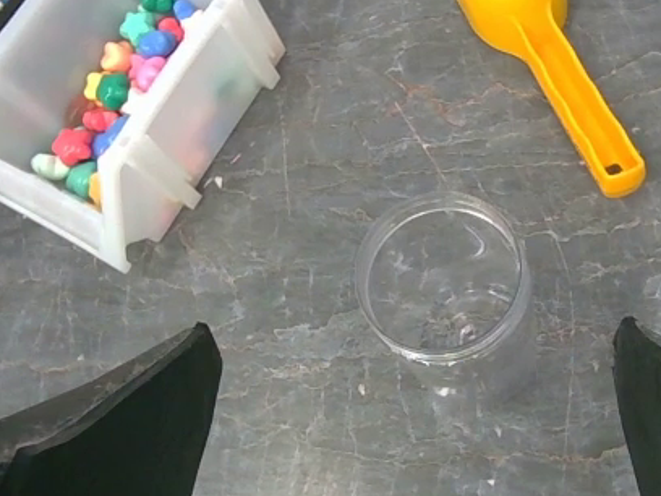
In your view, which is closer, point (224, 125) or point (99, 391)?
point (99, 391)

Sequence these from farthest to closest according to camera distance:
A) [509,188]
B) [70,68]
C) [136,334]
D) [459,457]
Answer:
[70,68], [136,334], [509,188], [459,457]

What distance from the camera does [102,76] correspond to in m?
0.452

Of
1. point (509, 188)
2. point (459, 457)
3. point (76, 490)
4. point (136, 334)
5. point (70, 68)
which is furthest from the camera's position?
point (70, 68)

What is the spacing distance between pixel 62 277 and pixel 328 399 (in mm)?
187

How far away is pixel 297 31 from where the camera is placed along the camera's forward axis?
459 millimetres

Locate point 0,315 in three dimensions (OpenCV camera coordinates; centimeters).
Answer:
(-19.6, 4.1, 44.8)

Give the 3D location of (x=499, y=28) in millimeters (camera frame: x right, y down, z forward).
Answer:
(97, -125, 391)

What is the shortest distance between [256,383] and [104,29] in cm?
24.5

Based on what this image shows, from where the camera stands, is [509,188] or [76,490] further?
[509,188]

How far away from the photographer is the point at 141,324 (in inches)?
16.35

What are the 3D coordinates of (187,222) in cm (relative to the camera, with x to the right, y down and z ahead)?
(-8.3, -1.5, 43.1)

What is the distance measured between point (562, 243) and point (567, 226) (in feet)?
0.034

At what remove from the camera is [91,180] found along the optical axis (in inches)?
17.33

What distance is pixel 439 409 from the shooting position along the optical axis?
346mm

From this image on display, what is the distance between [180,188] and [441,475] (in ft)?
0.695

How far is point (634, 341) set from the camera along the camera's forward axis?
130 millimetres

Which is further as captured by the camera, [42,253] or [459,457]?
[42,253]

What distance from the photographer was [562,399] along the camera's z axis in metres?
0.329

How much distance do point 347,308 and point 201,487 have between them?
0.118 m

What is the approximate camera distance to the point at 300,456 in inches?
14.14

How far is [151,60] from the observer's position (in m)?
0.445

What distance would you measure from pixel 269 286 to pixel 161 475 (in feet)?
0.917
